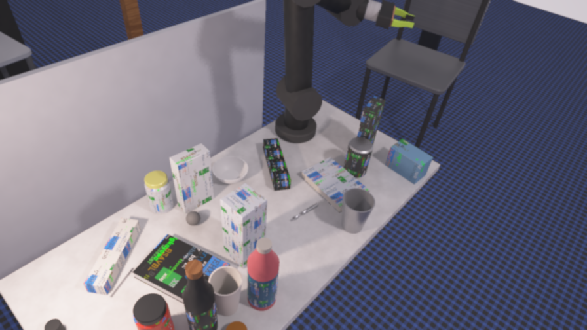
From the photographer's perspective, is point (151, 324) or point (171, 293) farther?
point (171, 293)

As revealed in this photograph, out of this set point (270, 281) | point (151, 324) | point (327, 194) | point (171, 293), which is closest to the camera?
point (151, 324)

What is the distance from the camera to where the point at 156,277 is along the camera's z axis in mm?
907

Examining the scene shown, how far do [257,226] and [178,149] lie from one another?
2.552ft

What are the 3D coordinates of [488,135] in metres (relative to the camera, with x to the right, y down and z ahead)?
(1.222, -0.183, 2.482)

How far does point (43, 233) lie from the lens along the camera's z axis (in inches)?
50.48

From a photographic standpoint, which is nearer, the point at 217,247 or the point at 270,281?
the point at 270,281

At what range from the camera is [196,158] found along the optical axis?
98.4 centimetres

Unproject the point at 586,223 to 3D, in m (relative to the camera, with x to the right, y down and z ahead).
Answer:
(1.479, 0.296, 1.997)

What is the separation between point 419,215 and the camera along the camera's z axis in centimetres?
194.9

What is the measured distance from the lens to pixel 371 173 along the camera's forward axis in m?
1.252

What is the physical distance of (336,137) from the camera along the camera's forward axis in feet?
4.493

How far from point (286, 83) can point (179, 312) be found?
28.23 inches

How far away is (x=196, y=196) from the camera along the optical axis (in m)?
1.062

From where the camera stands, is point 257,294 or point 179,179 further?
point 179,179

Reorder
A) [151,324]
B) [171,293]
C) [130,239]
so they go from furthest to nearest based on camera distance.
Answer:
[130,239], [171,293], [151,324]

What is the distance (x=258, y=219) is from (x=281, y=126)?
0.515 meters

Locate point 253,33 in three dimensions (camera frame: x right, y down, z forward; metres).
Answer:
(-0.155, -0.515, 1.545)

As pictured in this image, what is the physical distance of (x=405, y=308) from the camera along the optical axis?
1581 millimetres

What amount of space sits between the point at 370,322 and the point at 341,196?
0.668m

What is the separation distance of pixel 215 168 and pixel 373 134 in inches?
19.79

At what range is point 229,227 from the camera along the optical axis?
903mm

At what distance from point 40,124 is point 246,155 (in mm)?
579
